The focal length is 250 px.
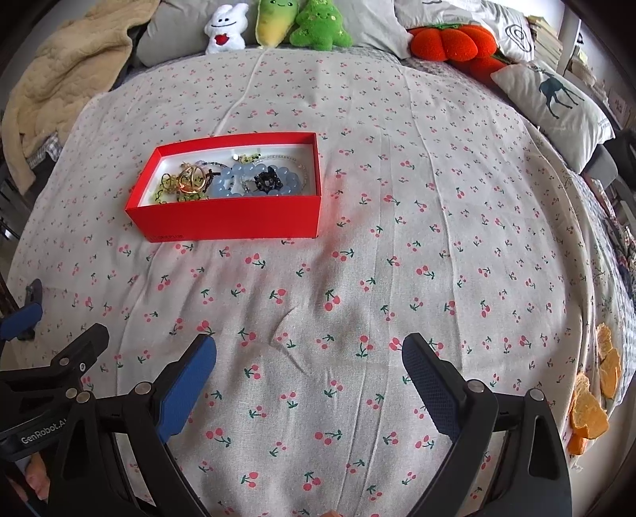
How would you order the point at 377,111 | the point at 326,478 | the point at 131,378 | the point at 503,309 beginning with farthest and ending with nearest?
the point at 377,111 > the point at 503,309 > the point at 131,378 > the point at 326,478

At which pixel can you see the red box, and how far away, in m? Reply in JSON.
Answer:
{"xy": [223, 216], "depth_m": 0.197}

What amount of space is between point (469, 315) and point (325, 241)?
15.6 cm

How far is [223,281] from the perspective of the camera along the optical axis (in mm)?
209

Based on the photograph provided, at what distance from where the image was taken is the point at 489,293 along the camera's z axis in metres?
0.202

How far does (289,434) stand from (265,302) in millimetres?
107

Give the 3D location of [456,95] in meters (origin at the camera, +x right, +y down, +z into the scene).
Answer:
(0.304, -0.361, 0.348)

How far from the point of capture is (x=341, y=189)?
0.255m

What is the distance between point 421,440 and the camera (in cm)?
13.8

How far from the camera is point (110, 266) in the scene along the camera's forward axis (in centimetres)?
20.5

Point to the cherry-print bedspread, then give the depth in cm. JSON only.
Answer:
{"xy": [357, 278], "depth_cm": 20.8}

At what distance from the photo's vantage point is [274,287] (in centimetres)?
20.7

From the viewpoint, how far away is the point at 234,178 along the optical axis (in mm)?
215

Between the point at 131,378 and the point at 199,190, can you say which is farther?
the point at 199,190

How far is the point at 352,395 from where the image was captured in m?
0.157

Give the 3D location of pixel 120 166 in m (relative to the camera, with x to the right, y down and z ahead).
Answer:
(-0.300, -0.160, 0.272)

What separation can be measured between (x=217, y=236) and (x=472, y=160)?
14.86 inches

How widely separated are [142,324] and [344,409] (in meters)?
0.185

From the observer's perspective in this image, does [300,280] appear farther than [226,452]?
Yes
